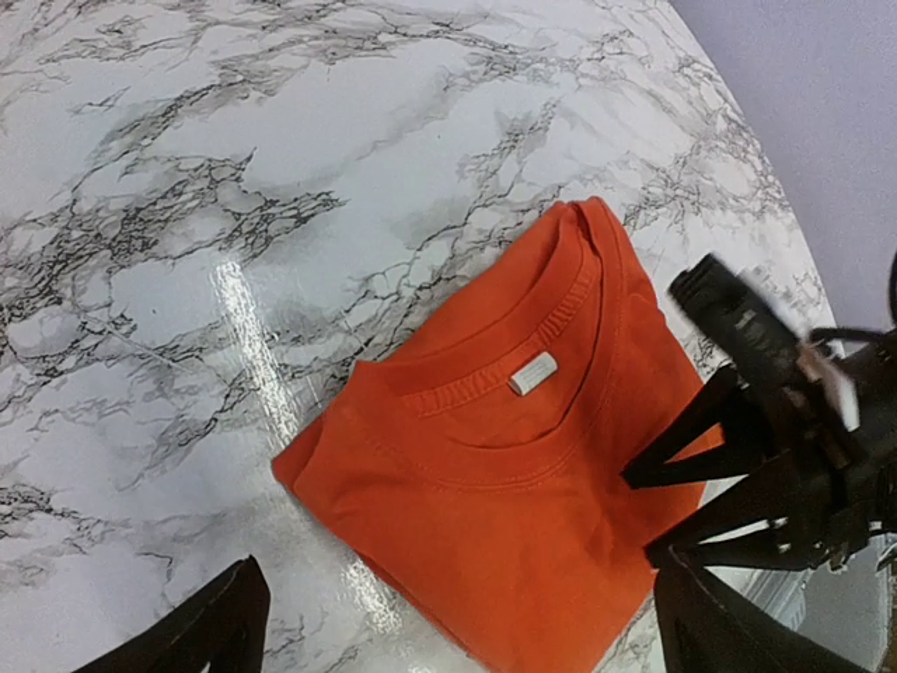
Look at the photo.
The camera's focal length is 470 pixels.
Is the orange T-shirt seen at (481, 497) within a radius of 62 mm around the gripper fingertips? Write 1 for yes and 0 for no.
0

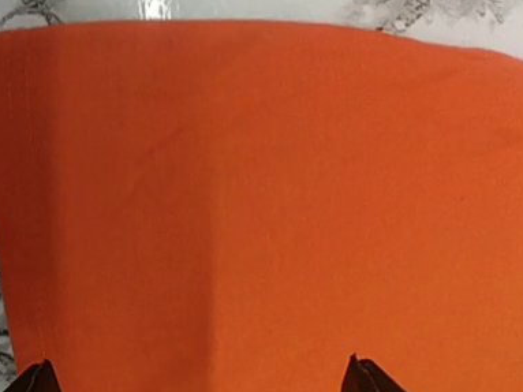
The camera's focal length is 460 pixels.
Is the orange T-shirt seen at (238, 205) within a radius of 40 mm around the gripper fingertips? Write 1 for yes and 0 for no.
0

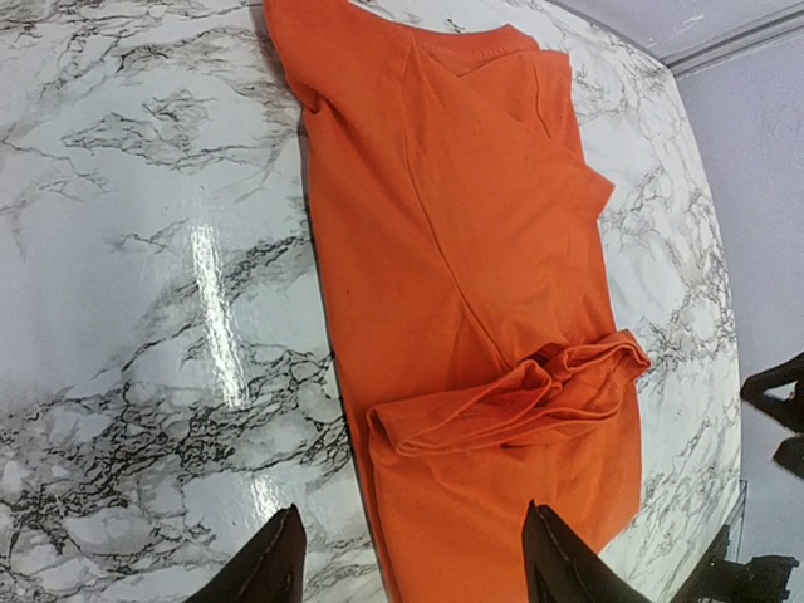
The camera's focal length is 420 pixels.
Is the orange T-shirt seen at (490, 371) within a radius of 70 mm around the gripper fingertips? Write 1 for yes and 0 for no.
0

